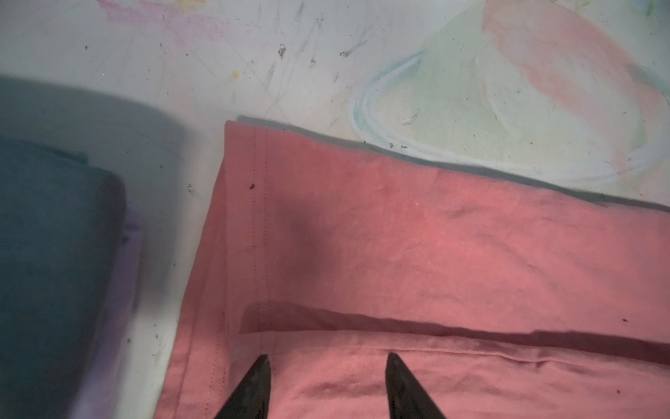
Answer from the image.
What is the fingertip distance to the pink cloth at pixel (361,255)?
roughly 7 centimeters
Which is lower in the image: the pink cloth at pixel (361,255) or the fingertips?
the fingertips
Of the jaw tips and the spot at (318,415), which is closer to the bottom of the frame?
the spot at (318,415)
